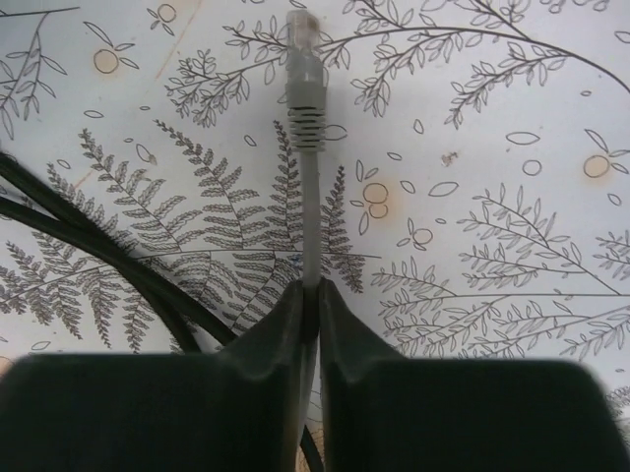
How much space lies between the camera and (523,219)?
14.2cm

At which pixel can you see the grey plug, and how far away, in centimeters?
[300,59], 12.9 centimeters

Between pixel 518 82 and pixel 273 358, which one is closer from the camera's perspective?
pixel 273 358

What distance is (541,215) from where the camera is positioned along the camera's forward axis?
0.464 ft

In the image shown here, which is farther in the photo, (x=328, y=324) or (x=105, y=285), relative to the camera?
(x=105, y=285)

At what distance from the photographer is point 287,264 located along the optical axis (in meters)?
0.151

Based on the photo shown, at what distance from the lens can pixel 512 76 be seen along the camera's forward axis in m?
0.130

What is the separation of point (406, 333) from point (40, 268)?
151mm

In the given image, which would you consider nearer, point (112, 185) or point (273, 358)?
point (273, 358)

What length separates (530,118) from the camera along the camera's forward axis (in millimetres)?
133

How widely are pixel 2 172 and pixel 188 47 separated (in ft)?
0.277

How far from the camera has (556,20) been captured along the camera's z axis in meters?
0.125

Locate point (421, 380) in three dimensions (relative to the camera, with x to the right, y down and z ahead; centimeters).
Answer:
(0.9, 1.2, 3.3)

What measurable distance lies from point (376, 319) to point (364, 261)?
2.5 centimetres

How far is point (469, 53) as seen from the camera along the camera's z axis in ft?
0.423

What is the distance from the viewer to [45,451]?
30 mm

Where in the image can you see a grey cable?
(309, 226)

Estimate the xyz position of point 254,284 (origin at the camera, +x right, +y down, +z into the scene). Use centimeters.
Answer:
(-2.4, 1.8, 15.4)

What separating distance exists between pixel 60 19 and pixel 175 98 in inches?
1.83
